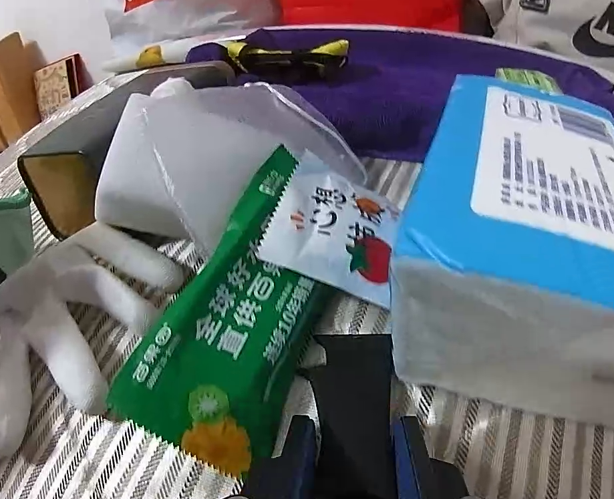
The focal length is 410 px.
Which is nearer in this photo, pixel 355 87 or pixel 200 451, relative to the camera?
pixel 200 451

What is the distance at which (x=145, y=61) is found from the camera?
504mm

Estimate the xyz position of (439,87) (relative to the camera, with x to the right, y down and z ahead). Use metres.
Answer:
(0.108, -0.144, 0.324)

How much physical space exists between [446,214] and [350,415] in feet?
0.213

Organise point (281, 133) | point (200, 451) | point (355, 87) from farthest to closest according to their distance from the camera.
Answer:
point (355, 87) > point (281, 133) > point (200, 451)

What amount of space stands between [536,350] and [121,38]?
653mm

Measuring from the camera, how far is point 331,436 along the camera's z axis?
0.111 m

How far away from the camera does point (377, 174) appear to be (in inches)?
9.13

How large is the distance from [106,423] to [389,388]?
0.346 feet

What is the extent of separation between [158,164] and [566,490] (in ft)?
0.591

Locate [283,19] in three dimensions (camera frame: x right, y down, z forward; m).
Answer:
(-0.040, -0.322, 0.510)

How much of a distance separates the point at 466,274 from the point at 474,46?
355 mm

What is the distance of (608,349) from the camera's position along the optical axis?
8.2 centimetres

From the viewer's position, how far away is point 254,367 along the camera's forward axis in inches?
4.92

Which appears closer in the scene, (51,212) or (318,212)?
(318,212)

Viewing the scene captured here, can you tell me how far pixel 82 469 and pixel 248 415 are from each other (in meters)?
0.071

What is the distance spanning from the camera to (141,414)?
0.347 ft

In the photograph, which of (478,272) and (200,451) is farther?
(200,451)

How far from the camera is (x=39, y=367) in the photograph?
0.156 metres

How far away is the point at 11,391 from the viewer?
0.135 metres

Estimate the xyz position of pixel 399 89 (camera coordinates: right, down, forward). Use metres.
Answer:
(0.072, -0.136, 0.321)

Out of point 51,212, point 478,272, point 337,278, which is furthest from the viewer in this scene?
point 51,212

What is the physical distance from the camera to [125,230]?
0.182m
